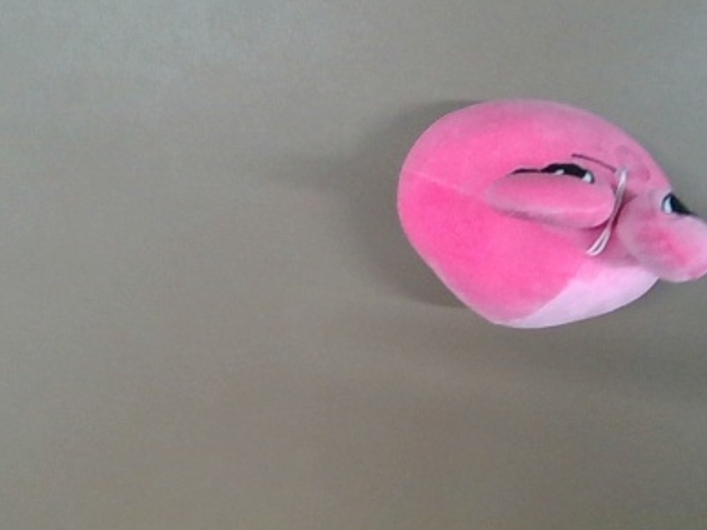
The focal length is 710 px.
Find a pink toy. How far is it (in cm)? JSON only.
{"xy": [534, 208], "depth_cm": 36.4}
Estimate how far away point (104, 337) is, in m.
0.613
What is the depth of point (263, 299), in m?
0.586
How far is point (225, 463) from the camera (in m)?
0.636
